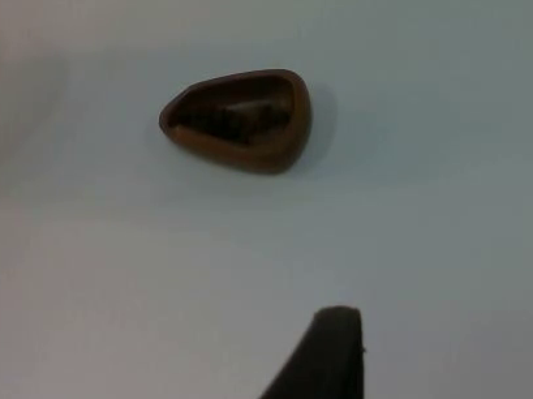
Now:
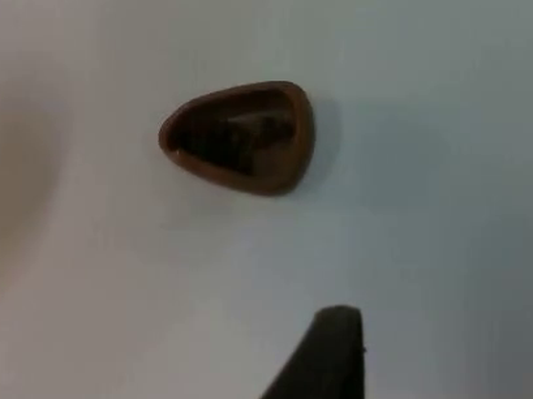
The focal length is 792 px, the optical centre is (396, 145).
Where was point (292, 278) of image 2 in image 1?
[282, 244]
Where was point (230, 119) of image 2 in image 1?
[229, 106]
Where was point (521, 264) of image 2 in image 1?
[511, 233]
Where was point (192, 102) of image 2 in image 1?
[195, 85]
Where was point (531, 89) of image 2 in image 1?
[517, 90]
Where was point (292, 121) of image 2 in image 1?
[289, 107]
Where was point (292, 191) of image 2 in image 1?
[287, 170]
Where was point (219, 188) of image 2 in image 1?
[214, 167]
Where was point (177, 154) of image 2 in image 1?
[177, 130]
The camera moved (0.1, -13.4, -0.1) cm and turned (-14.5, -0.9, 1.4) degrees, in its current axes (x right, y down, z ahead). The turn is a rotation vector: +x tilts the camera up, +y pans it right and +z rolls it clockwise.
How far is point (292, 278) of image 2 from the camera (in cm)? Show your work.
Same point in image 1: (282, 244)
Lens distortion: small
Corrected for the turn = (282, 244) rotated by (14.5, 0.9, -1.4) degrees = (295, 45)
Disparity in y = 45 - 278 = -233 px
Pixels from centre = 45 - 145 = -100 px
Depth = (focal length * move down - pixels from centre * move ahead) / disparity = (792 * (-13.4) - (-100) * (-0.1)) / (-233) = (-10612.8 - 10) / (-233) = -10622.8 / (-233) = 45.6 cm
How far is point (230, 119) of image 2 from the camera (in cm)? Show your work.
Same point in image 1: (229, 106)
Lens distortion: small
Corrected for the turn = (229, 106) rotated by (14.5, 0.9, -1.4) degrees = (231, -97)
Disparity in y = -97 - 119 = -216 px
Pixels from centre = -97 - 145 = -242 px
Depth = (focal length * move down - pixels from centre * move ahead) / disparity = (792 * (-13.4) - (-242) * (-0.1)) / (-216) = (-10612.8 - 24.2) / (-216) = -10637 / (-216) = 49.2 cm
